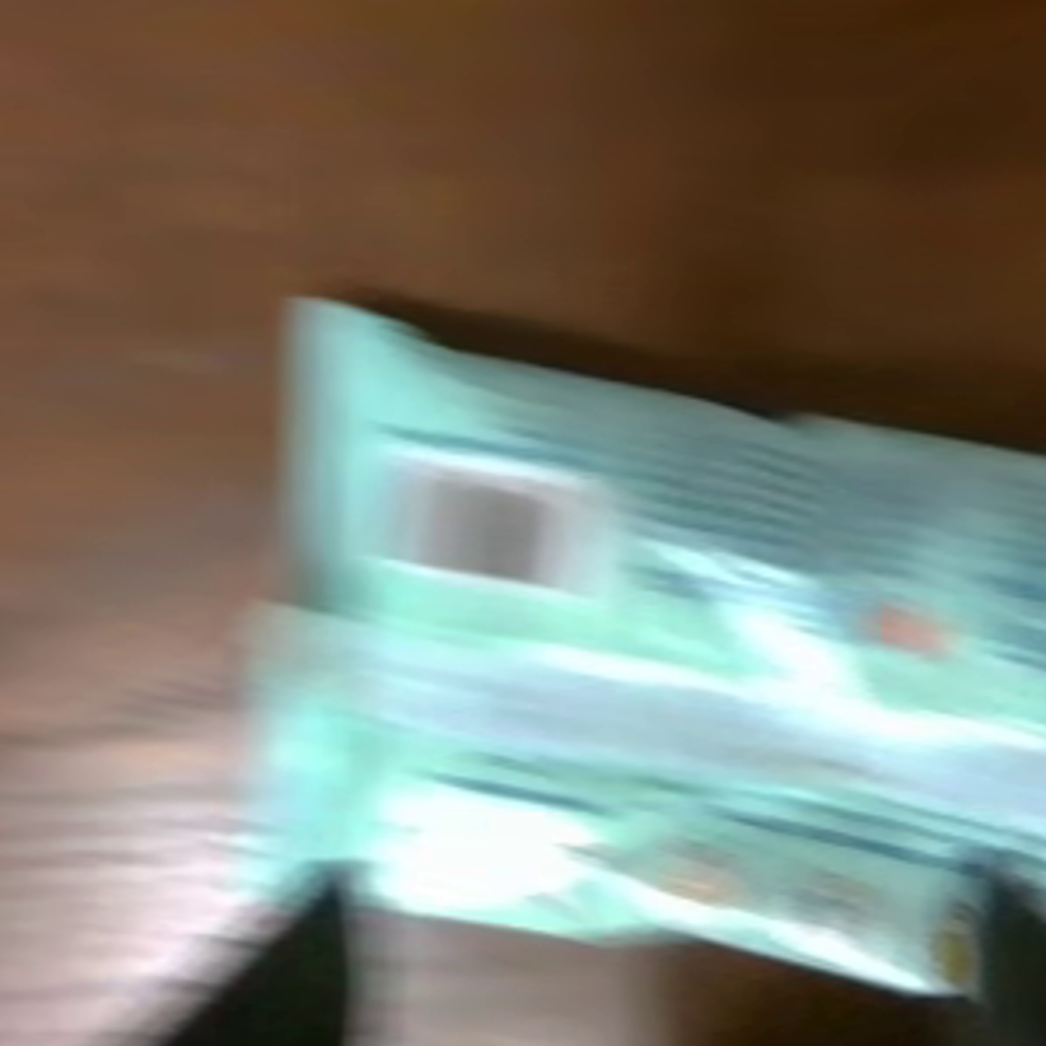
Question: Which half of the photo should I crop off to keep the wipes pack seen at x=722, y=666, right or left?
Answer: left

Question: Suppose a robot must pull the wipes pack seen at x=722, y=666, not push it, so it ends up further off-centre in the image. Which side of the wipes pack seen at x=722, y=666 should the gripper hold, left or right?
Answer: right

